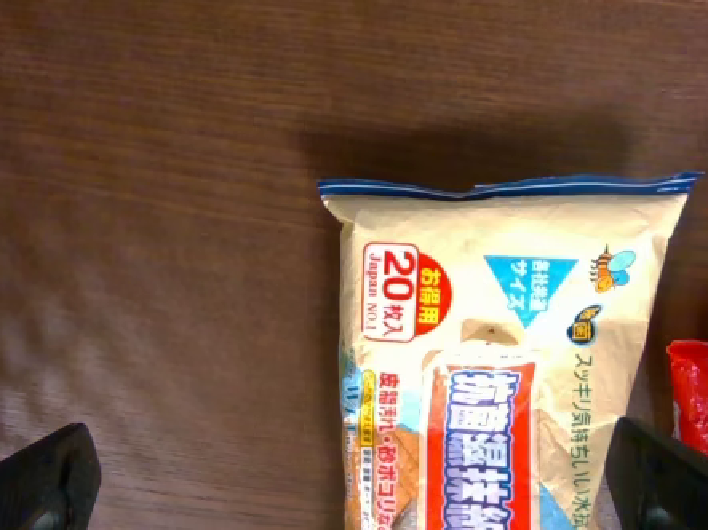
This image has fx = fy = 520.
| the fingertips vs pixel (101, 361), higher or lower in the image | lower |
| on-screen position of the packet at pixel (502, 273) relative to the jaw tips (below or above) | above |
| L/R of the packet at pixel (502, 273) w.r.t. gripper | right |
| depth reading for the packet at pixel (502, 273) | 19.2 cm |
